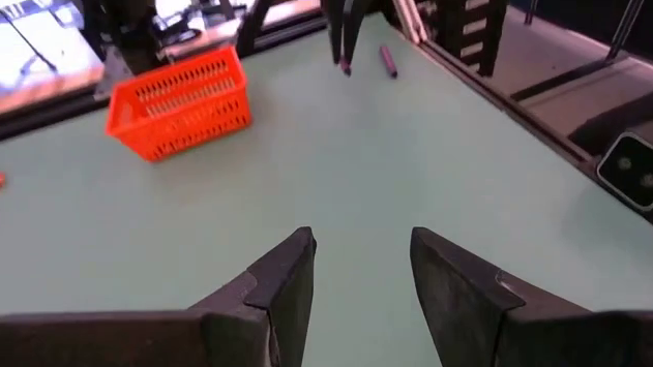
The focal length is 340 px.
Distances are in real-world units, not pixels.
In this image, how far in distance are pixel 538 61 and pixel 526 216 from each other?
1.92 metres

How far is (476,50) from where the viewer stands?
0.60 m

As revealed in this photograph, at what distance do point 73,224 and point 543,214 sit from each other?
0.42m

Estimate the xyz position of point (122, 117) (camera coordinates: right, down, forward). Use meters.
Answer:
(-0.231, -0.075, 0.381)

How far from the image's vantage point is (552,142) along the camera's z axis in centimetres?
28.8

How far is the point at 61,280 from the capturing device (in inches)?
11.23

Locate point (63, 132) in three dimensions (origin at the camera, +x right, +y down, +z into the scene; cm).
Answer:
(-36.4, -7.0, 46.5)

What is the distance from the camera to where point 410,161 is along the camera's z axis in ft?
0.98

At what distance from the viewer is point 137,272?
0.28m

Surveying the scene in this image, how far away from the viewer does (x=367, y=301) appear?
223 mm

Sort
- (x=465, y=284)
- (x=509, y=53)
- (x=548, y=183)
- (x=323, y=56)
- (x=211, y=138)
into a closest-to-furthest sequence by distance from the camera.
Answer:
(x=465, y=284) → (x=548, y=183) → (x=211, y=138) → (x=323, y=56) → (x=509, y=53)

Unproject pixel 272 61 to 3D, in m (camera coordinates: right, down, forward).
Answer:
(-0.078, -0.177, 0.488)

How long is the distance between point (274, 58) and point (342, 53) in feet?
0.59

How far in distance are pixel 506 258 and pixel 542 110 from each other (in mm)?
1573

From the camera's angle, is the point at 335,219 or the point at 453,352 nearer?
the point at 453,352

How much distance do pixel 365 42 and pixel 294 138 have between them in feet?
0.70

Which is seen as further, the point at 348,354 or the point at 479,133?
the point at 479,133

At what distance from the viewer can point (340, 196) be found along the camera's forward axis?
288 mm

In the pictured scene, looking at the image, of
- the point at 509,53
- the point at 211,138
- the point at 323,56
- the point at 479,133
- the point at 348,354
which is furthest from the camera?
the point at 509,53

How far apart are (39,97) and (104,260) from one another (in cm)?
39.4

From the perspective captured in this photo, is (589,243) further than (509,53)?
No

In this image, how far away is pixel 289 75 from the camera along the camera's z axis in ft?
1.46

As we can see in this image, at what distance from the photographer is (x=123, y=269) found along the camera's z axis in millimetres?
281
